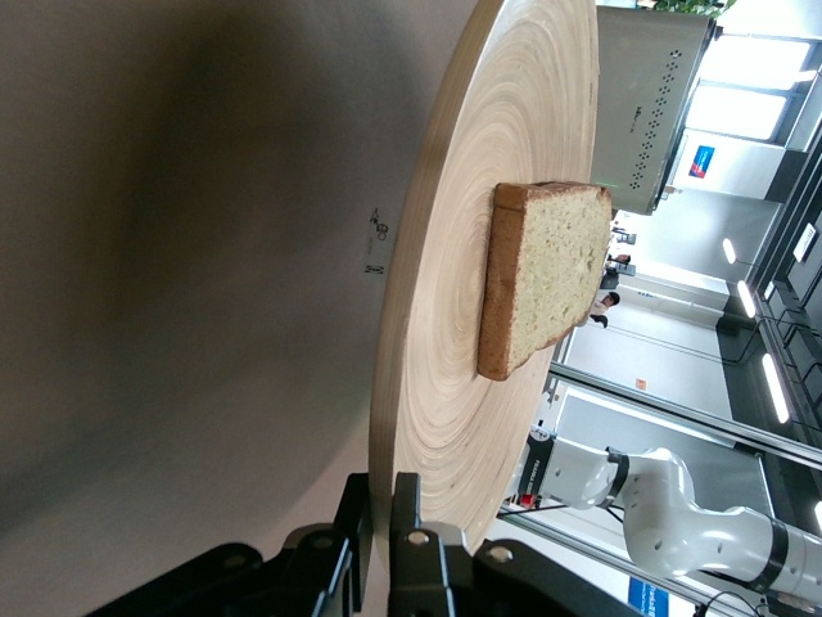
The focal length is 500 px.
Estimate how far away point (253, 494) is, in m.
0.28
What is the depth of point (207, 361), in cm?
21.3
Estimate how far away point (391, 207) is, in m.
0.34
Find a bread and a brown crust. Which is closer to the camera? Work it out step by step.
Bread: at (549, 228), depth ~ 24.0 cm
Brown crust: at (511, 198), depth ~ 21.7 cm
Comparison: 21.7 < 24.0
Closer: brown crust
